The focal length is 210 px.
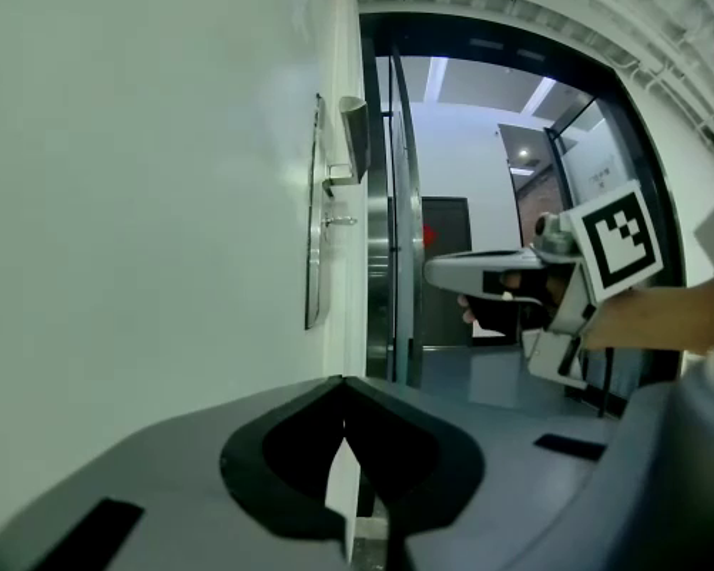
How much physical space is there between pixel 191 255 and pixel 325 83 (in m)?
0.394

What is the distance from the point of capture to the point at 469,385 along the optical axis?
1950mm

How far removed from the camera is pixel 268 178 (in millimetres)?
147

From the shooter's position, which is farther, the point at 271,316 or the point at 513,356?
the point at 513,356

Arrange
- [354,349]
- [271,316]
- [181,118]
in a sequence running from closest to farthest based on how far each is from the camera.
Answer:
[181,118]
[271,316]
[354,349]

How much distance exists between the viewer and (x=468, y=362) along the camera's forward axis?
8.374ft

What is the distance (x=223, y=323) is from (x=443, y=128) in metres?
4.787

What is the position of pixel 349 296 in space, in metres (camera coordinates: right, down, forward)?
(-0.011, 0.019, 0.347)

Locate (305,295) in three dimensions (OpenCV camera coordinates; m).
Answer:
(-0.058, 0.012, 0.239)

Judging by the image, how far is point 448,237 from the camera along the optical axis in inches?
131.09

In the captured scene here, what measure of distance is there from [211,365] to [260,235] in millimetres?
91

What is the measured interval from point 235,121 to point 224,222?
66 millimetres

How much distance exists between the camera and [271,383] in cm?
15.9

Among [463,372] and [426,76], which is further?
[426,76]

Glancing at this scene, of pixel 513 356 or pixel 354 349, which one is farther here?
pixel 513 356

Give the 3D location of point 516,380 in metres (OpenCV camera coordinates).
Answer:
(1.651, 1.006, 1.900)

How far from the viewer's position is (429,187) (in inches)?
132.17

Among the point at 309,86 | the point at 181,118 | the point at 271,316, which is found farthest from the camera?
the point at 309,86

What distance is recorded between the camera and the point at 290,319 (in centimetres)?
19.8

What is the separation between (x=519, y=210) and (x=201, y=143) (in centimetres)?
467.9

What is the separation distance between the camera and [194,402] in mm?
81

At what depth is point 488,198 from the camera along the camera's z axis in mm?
3333

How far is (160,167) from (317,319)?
232 mm
